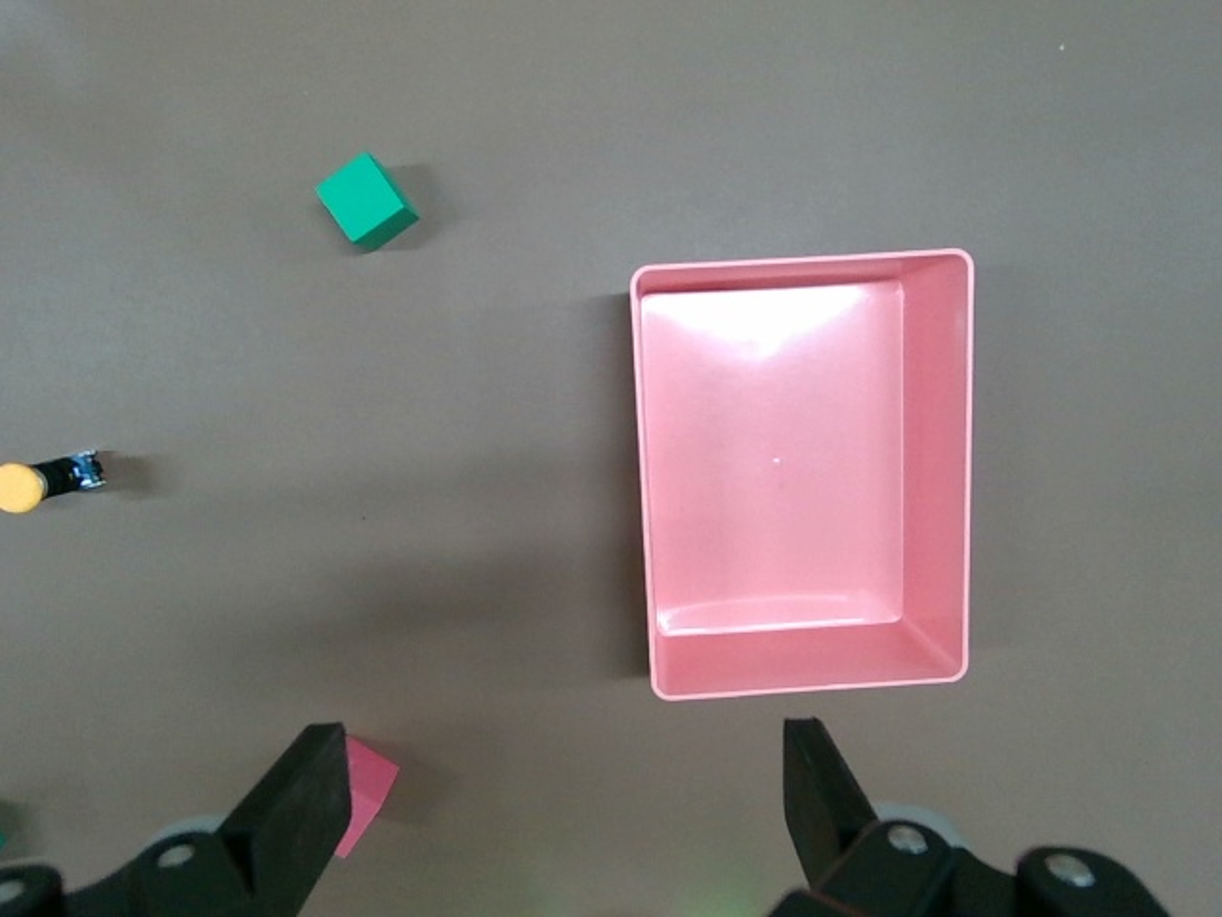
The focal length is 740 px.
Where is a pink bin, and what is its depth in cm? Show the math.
Position in the image: (934, 459)
Edge pixels: (641, 484), (969, 467)
Size in pixels = √((969 - 641)² + (484 - 467)²) = 328 px
Real size ≈ 25.6 cm
Distance = focal length × real size / size in pixels = 740 × 25.6 / 328 = 57.8 cm
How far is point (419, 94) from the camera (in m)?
0.580
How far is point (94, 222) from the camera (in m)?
0.593
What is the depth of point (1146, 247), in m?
0.603
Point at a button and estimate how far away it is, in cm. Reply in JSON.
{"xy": [37, 482], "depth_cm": 52.6}
